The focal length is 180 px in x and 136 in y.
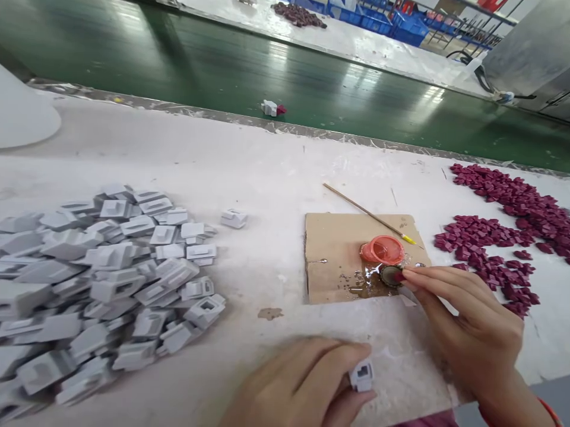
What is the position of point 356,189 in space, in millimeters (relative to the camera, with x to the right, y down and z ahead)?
(102, -45, 246)

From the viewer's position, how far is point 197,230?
7.12 inches

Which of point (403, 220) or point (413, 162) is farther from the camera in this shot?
point (413, 162)

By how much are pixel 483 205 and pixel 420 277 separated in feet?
0.864

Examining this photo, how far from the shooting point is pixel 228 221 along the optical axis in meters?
0.192

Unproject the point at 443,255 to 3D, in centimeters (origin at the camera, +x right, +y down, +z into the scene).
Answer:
(20.7, 7.4, 20.6)

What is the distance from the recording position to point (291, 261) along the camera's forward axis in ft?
0.623

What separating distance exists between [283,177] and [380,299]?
0.217m

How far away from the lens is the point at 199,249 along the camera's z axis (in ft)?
0.563

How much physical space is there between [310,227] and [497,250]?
0.293m

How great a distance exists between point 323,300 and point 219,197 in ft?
0.577

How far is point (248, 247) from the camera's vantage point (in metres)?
0.197

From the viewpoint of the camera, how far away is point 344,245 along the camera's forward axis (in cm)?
19.8

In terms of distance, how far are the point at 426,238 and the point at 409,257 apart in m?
0.052

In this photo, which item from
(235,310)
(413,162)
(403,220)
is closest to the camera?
(235,310)

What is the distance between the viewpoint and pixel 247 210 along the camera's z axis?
21.5cm

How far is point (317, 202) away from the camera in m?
0.229

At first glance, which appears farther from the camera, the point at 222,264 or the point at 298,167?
the point at 298,167

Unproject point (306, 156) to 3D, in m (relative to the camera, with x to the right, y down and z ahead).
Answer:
(0.032, -0.109, 0.266)

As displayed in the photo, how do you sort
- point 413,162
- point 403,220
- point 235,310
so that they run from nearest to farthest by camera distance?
point 235,310 < point 403,220 < point 413,162

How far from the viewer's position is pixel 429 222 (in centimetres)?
22.8

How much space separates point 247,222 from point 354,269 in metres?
0.132
